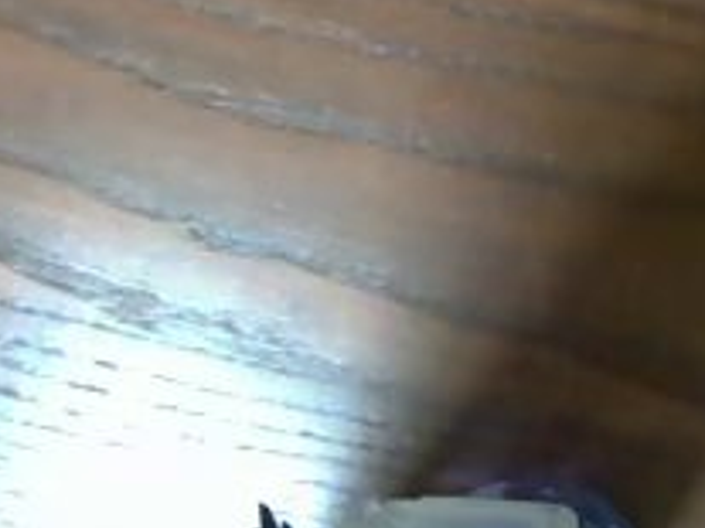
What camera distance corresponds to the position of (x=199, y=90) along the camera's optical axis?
21.2cm

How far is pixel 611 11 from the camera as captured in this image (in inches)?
7.71

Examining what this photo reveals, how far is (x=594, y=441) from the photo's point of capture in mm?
215

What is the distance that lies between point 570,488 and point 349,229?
0.222ft

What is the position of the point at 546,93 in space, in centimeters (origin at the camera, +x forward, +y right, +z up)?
(20.1, 3.6, 3.2)

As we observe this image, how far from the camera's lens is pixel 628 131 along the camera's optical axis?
200 mm

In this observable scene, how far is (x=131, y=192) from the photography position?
0.22m

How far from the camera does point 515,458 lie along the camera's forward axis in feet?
0.72

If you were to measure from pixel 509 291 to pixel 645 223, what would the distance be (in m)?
0.03

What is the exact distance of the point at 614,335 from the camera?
210 mm

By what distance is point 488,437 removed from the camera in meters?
0.22

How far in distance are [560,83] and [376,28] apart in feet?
0.12

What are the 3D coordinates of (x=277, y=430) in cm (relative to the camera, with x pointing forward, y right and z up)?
(22.5, -1.4, -3.3)

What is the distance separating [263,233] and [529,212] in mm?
51

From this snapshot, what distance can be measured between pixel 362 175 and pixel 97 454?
0.266 feet

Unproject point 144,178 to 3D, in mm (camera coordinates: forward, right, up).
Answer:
(217, -40, 17)

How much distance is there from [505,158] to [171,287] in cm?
7.0

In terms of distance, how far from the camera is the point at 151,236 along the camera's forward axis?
8.66 inches
